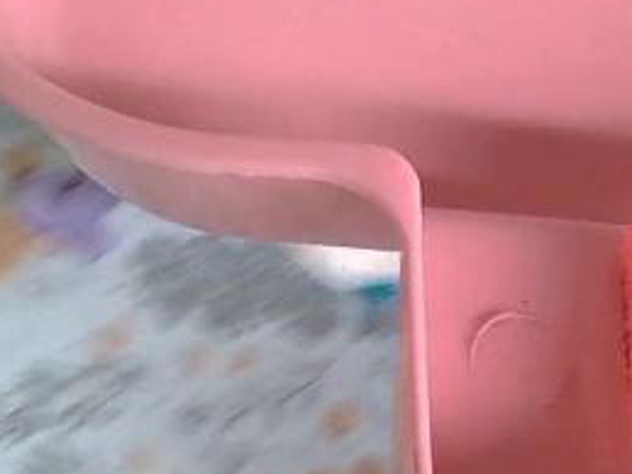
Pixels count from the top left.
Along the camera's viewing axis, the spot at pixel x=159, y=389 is 0.503 meters out.
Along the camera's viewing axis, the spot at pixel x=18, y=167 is 0.525 meters out.
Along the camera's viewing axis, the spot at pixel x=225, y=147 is 0.093 meters out.
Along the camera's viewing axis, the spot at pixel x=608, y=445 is 0.087 meters out.
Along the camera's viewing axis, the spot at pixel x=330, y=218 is 0.101 meters out.
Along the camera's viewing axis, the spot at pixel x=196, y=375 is 0.521 meters out.
